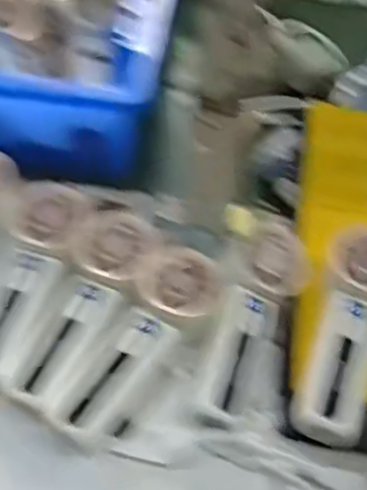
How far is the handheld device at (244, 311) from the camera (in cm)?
49.8
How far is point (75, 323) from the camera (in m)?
0.481
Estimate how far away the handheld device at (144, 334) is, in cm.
48.3
